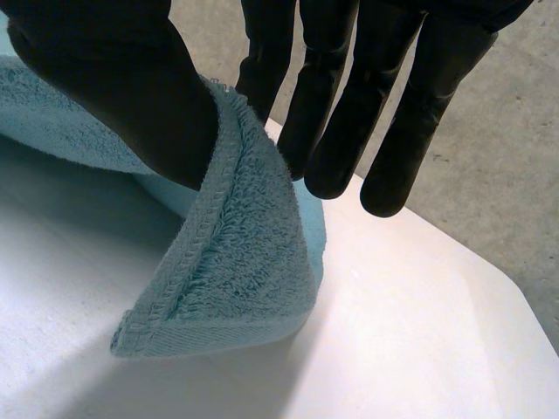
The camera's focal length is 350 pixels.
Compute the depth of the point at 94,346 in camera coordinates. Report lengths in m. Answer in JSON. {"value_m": 0.157}
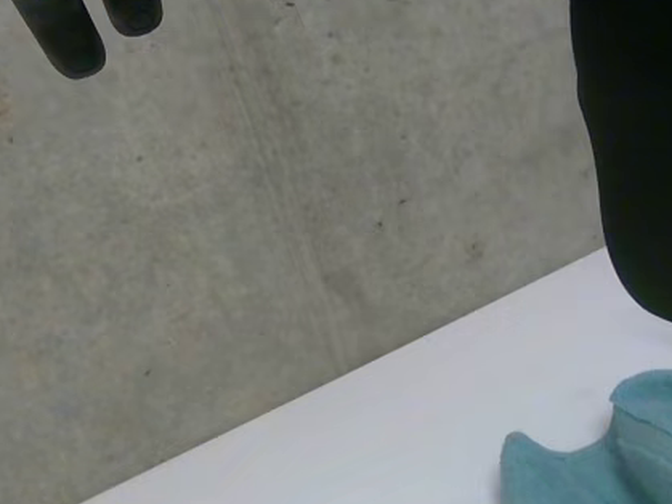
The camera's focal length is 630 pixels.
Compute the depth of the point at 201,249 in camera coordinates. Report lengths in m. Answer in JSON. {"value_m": 0.687}
